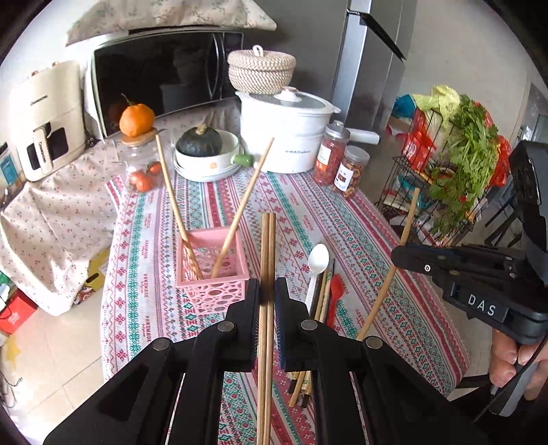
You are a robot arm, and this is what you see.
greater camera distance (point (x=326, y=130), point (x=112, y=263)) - point (x=326, y=130)
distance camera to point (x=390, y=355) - 2.2 in
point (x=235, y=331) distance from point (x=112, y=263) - 13.7 in
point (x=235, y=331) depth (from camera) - 3.0 in
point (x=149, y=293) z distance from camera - 11.1 in
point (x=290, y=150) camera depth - 17.9 in
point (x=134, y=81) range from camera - 13.3 in
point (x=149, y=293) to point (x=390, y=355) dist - 12.8 in
